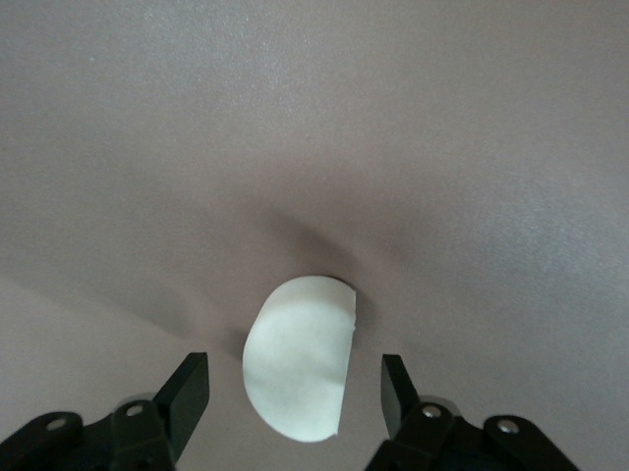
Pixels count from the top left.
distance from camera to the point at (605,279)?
164 millimeters
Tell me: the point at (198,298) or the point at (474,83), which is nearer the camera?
the point at (474,83)
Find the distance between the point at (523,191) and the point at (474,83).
48 millimeters
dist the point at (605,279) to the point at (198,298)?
182 millimeters
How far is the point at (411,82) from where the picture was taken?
147 millimeters
